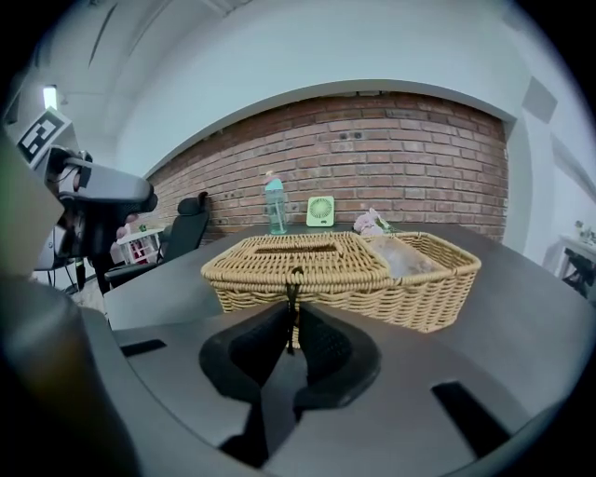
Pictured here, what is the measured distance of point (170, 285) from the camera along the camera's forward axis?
0.262m

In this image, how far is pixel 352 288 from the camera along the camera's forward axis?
10.3 centimetres

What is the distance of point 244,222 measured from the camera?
93.2 centimetres

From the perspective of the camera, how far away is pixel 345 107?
1.805ft

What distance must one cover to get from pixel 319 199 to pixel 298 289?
64.3 centimetres

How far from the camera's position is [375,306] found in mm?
106

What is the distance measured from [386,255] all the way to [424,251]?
116 mm

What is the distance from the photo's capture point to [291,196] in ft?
2.556

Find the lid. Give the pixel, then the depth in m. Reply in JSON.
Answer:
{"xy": [292, 249], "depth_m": 0.177}

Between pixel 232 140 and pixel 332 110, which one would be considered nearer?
pixel 332 110

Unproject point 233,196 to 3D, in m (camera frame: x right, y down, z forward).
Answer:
(-0.434, -0.269, 0.905)

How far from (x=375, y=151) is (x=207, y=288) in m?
0.846

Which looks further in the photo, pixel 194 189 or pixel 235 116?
pixel 194 189

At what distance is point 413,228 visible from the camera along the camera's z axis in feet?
1.680

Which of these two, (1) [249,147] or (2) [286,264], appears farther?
(1) [249,147]

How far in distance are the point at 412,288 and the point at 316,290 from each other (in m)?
0.086

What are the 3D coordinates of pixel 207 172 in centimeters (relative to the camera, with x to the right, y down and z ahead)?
(-68.4, -47.9, 92.5)

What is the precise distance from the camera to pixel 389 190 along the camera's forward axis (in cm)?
61.2
